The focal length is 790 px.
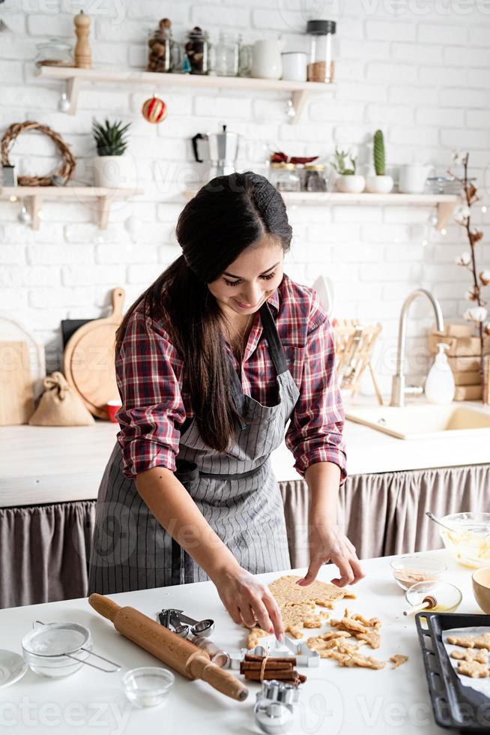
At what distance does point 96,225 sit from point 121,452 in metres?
1.41

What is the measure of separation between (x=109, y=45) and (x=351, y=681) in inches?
96.5

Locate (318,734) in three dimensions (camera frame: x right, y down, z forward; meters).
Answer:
(0.10, 0.48, 1.05)

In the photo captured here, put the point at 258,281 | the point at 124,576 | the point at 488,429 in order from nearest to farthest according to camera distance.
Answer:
the point at 258,281, the point at 124,576, the point at 488,429

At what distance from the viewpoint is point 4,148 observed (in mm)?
2830

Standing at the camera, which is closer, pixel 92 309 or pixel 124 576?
pixel 124 576

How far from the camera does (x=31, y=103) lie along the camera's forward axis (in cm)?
286

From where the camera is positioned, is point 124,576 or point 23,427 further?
point 23,427

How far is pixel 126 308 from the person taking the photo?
305 cm

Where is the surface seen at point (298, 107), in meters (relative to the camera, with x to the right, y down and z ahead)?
(0.21, -1.01, 3.09)

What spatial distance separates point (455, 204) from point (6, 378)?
6.42ft

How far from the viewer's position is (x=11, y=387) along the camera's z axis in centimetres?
290

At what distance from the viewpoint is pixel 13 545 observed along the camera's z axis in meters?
2.35

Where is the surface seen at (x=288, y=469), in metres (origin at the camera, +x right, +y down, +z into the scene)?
(0.14, 0.33, 2.54)

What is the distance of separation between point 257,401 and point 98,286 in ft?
4.87

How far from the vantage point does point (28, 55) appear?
2.82 metres

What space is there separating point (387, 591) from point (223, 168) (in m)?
1.89

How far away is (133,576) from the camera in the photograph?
1770 millimetres

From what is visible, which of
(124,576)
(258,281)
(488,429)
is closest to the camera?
(258,281)

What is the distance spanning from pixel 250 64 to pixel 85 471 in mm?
1671

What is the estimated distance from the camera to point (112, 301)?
10.00ft

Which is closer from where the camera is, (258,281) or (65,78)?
(258,281)

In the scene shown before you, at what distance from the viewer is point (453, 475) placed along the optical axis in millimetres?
2752
